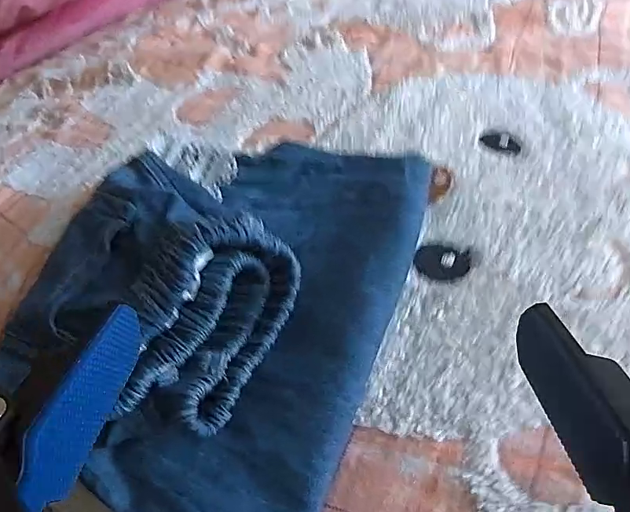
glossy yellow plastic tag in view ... No
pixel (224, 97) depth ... 0.392 m
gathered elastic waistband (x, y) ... (222, 327)
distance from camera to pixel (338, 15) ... 0.482 m
